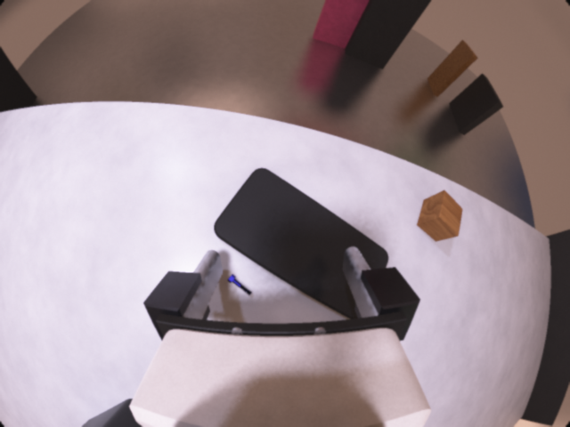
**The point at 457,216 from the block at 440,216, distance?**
3.4 centimeters

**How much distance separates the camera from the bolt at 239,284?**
16.5 centimeters

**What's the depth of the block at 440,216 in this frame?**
18.4 centimeters

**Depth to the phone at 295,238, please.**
18.0 centimeters

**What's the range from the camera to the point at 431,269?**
20.9 centimeters

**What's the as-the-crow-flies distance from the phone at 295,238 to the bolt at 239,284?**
5.9 centimeters

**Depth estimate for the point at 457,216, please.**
19.0 centimeters

